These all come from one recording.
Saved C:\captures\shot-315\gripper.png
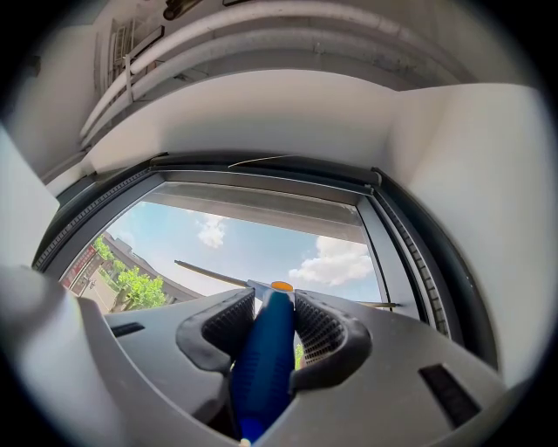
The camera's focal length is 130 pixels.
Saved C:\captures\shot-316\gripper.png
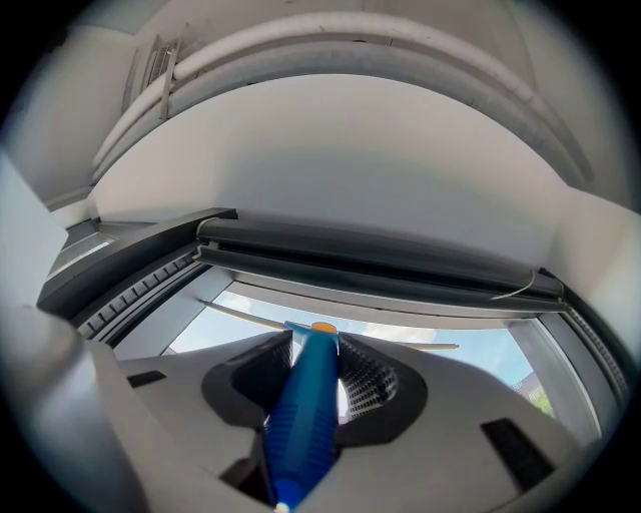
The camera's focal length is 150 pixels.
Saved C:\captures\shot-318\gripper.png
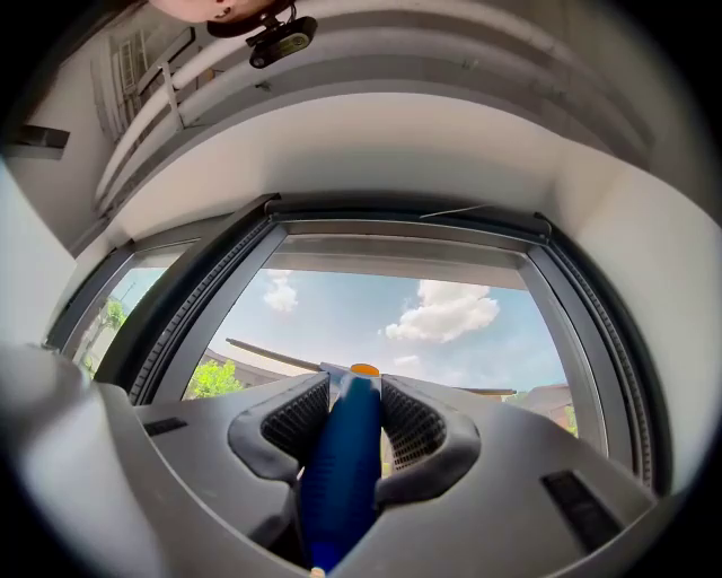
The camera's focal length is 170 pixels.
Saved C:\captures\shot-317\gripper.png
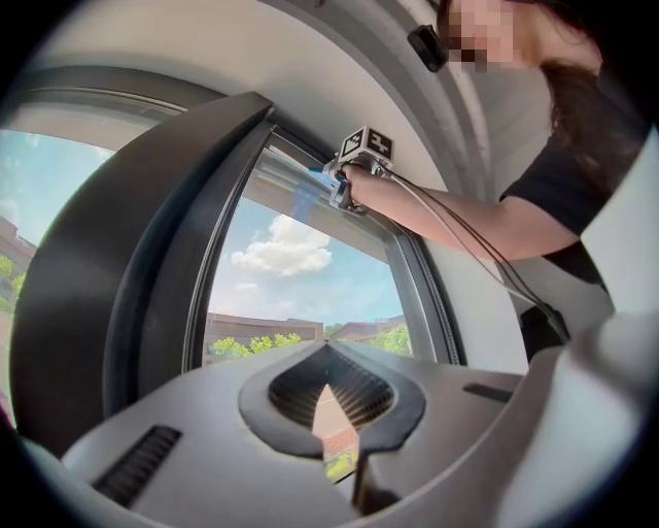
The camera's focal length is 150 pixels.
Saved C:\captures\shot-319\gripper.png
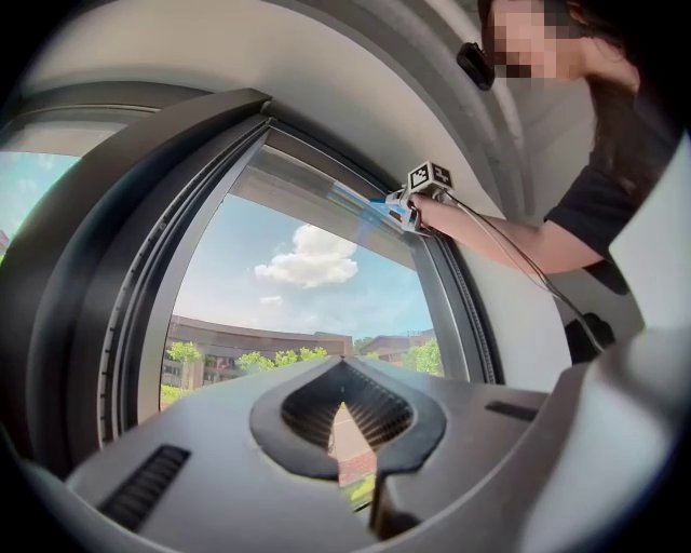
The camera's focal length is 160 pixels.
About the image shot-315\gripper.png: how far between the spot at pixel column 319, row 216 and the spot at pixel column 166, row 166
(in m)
0.556 m
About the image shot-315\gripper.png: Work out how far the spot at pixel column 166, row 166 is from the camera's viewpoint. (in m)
0.362 m
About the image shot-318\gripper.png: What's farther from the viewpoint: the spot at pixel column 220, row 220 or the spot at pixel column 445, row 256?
the spot at pixel column 220, row 220
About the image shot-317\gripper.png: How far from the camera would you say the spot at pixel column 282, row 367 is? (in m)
0.068 m
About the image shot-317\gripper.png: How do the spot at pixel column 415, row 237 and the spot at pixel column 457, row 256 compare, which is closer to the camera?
the spot at pixel column 457, row 256
